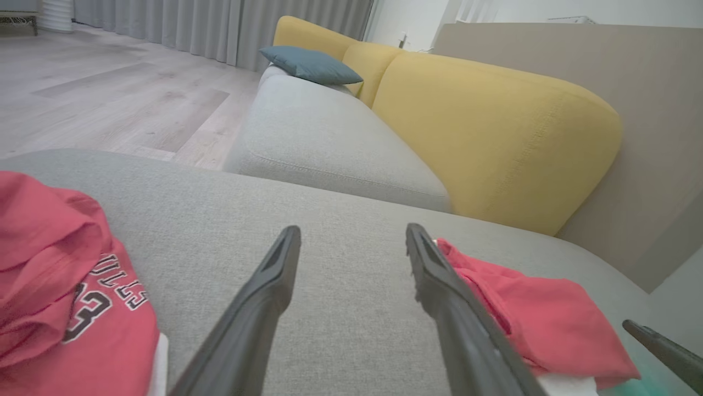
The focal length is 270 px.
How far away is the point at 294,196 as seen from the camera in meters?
0.373

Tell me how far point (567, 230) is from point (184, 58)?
339.0cm

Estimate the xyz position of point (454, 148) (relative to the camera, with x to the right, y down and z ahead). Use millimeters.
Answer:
(306, -185, 796)

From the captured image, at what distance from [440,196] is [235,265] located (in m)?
0.577

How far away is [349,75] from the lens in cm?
161.7

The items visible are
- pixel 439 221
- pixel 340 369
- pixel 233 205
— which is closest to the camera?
pixel 340 369

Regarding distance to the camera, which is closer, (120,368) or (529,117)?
(120,368)

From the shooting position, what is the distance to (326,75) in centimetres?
152.5

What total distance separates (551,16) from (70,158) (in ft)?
5.852

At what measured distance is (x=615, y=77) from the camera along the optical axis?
696 mm

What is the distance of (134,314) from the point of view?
15.5cm

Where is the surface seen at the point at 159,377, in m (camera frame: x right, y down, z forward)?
(-0.110, 0.096, 0.148)

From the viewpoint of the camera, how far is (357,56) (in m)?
2.038

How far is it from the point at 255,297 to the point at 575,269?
0.562 metres

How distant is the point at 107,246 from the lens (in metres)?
0.194

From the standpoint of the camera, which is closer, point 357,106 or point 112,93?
point 357,106

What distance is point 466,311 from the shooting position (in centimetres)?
6.8

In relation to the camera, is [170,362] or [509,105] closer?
[170,362]

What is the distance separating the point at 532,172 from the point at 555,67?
1.763 ft

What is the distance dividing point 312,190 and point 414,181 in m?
0.330

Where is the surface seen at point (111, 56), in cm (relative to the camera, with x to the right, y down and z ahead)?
(-182.0, -116.8, 193.3)

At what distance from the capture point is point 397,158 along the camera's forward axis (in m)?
0.727

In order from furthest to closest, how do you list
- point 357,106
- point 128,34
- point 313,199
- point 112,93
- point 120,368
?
point 128,34 → point 112,93 → point 357,106 → point 313,199 → point 120,368
